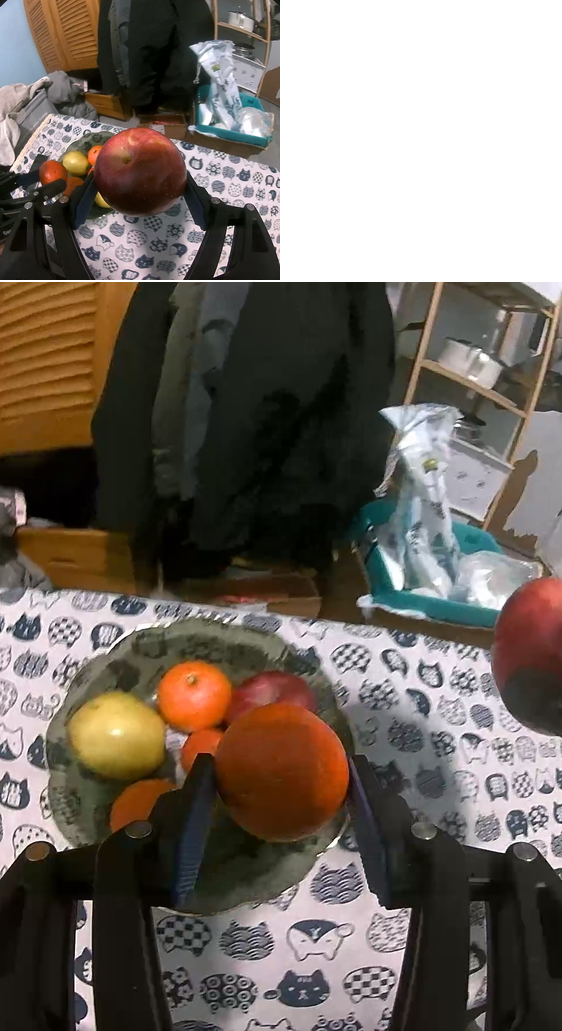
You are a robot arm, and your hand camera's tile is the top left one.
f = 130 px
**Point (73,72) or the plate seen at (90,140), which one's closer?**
the plate seen at (90,140)

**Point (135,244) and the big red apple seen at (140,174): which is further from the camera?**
point (135,244)

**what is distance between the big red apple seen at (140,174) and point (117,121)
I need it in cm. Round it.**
93 centimetres

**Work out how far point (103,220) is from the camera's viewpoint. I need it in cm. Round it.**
27 centimetres

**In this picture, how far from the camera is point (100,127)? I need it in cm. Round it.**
43 centimetres

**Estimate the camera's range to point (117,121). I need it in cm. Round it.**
98 centimetres

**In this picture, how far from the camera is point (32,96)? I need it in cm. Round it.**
52 centimetres

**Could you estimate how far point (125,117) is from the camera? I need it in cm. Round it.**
93 centimetres

